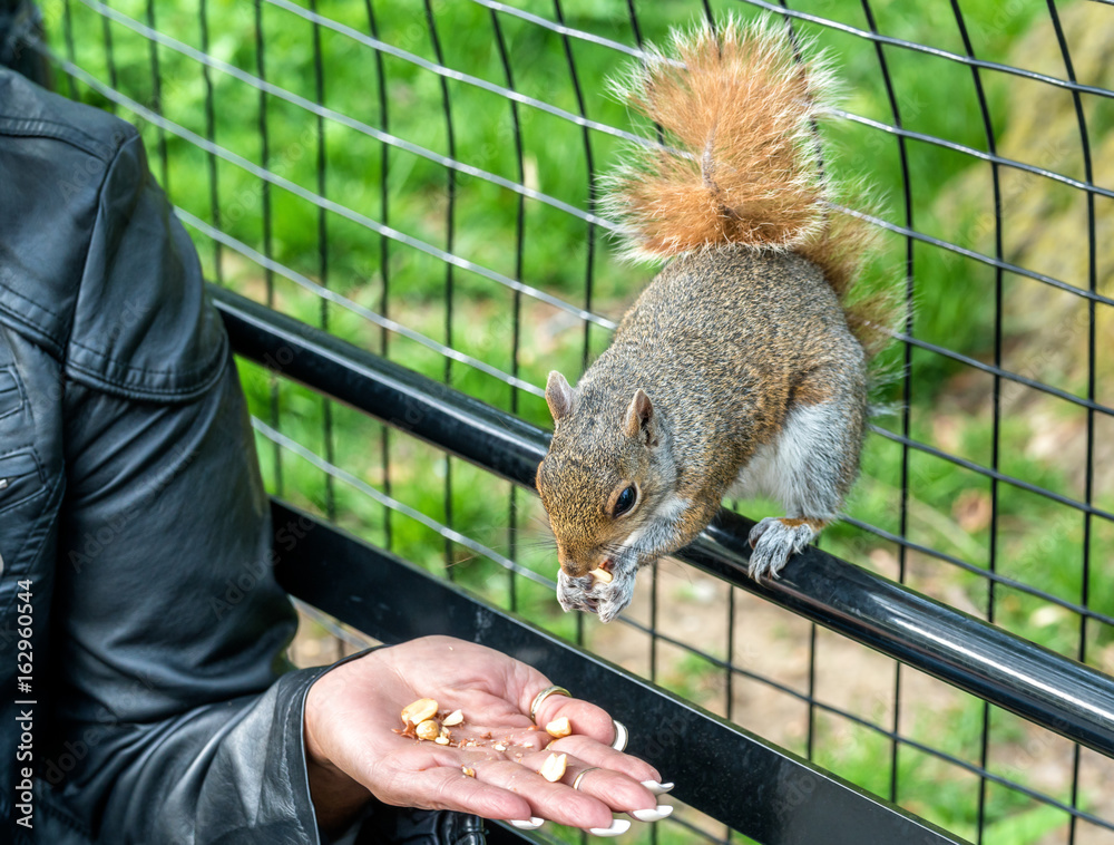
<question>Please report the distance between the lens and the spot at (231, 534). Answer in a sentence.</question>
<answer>Its depth is about 82.1cm.</answer>
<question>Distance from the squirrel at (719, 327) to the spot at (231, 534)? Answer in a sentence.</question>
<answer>It comes to 24.1cm.</answer>
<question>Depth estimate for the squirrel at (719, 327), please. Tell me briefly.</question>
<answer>Close to 87.8cm.</answer>
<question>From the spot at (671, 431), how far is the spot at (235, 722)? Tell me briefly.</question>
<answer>Roughly 23.0cm in a straight line.</answer>
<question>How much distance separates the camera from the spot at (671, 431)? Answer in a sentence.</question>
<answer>That's 85.4cm.</answer>
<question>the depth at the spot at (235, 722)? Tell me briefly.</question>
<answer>Close to 79.5cm.</answer>
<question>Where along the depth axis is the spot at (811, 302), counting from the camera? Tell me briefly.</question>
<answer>Roughly 89.0cm.</answer>
